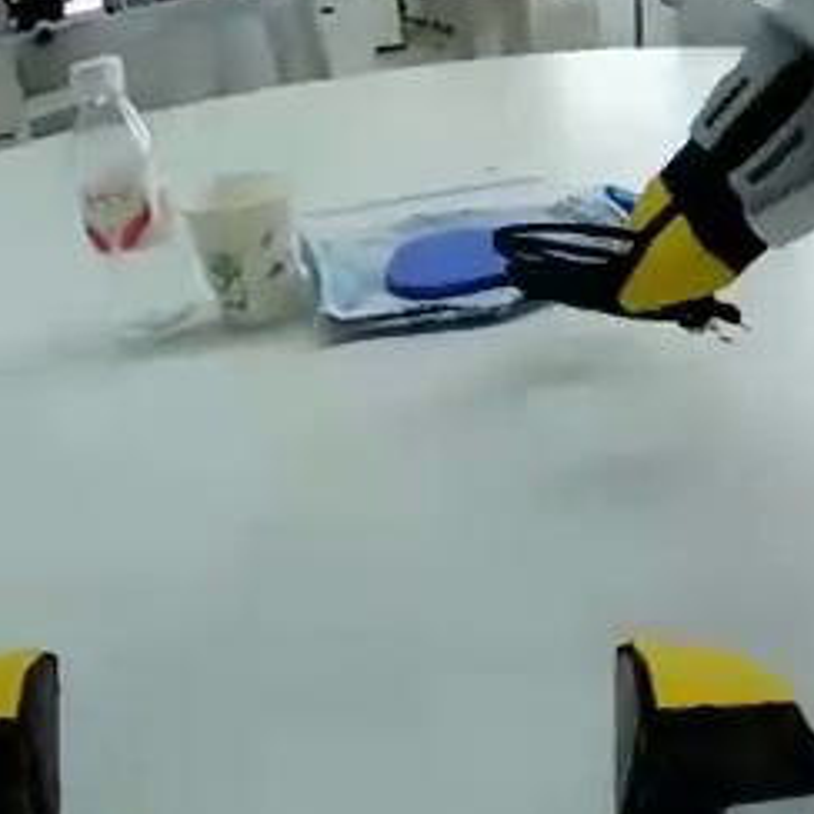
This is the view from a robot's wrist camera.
Determine whether the paper cup located at (241, 228) is narrower than 8.4 centimeters. Write 1 for yes and 0 for no. 1
Tell me how long the paper cup located at (241, 228) is, end to end. Round it. Reply in plain English. My estimate is 9 centimeters.
What's the depth to the paper cup located at (241, 228)? Round it. Reply in plain English. The camera is 39 centimeters from the paper cup located at (241, 228).
